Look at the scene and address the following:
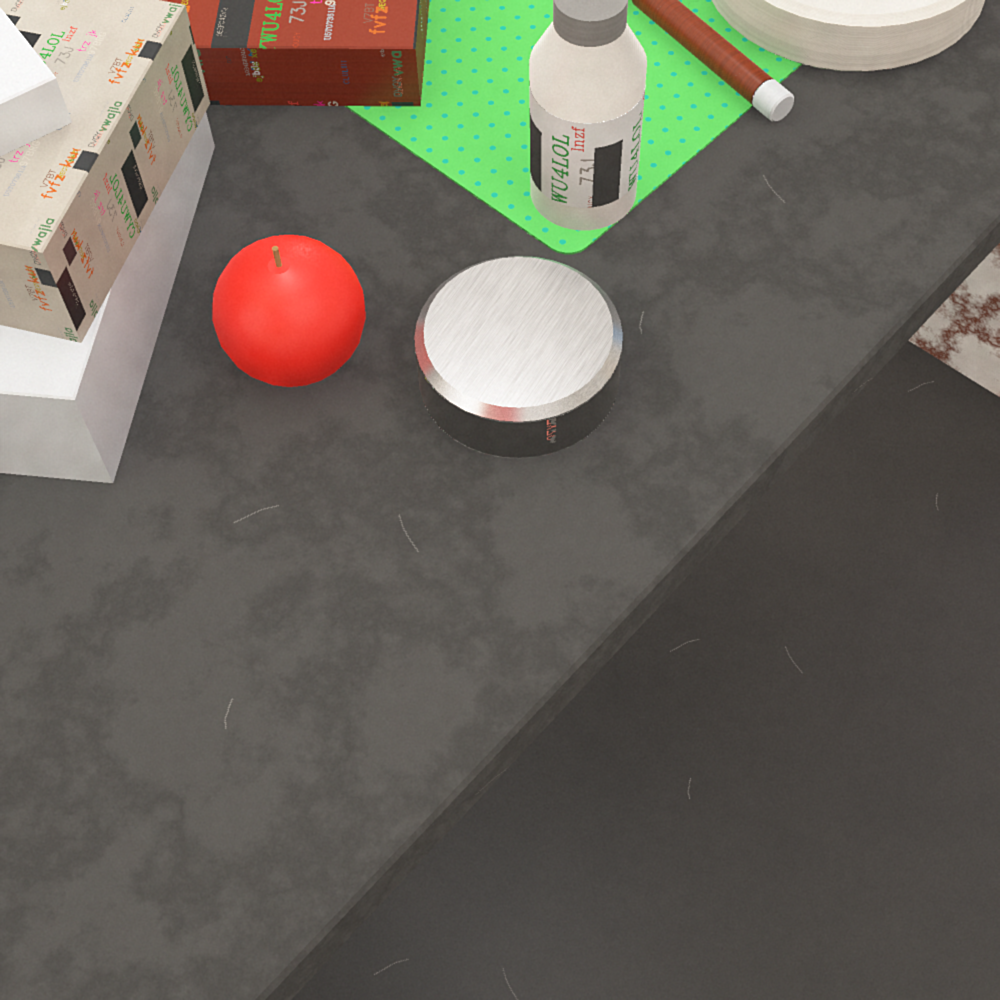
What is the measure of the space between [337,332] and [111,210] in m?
0.099

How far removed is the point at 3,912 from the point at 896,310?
1.423 ft

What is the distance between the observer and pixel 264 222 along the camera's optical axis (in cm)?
67.7

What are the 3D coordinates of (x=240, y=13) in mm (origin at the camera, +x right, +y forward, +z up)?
(-123, 694, 230)

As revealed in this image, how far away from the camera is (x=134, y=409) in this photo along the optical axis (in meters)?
0.621

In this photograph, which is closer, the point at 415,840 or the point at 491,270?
the point at 415,840

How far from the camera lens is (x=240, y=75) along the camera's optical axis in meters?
0.697

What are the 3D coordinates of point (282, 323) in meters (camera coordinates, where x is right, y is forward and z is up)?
(-0.086, 0.583, 0.070)

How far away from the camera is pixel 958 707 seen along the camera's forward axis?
4.381ft

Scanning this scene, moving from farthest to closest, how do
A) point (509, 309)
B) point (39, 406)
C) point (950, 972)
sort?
point (950, 972)
point (509, 309)
point (39, 406)

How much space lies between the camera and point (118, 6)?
0.586 metres

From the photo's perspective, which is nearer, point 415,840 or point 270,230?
point 415,840

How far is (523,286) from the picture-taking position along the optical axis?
609 millimetres

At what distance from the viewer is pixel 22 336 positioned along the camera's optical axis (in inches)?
22.38

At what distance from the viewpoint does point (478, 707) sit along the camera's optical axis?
21.61 inches

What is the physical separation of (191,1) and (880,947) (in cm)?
92.9

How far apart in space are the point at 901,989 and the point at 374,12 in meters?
0.903
